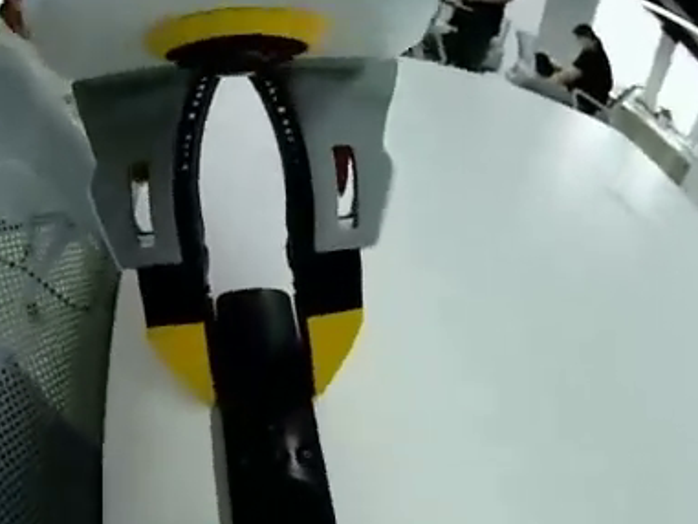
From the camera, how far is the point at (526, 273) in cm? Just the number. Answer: 26.1
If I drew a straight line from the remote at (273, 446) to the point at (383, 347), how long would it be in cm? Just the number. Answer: 8.0
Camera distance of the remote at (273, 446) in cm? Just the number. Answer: 12.9
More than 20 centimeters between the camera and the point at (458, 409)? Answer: No
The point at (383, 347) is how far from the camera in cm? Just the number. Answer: 19.0
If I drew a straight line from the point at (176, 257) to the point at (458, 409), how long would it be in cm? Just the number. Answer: 14.1
